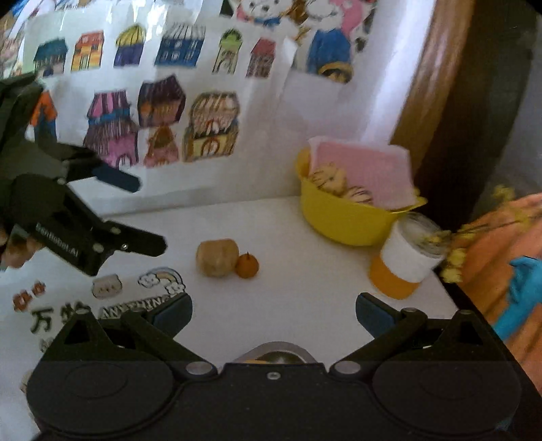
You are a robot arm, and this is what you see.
Input: Distance of the bowl @ (345, 220) from the lens? Answer in cm.
Output: 33.9
Input: Depth of the tan fruit @ (217, 257) from the viewer? Answer in cm.
Output: 27.1
Input: Guess how far the spot at (394, 240) is from the lens. Answer in cm.
Output: 30.2
Input: Estimate depth: the spot at (280, 349). Answer in cm.
Output: 23.0
Input: In terms of distance to the camera, which is greater: the spot at (162, 190) or the spot at (249, 320)?
Output: spot at (162, 190)
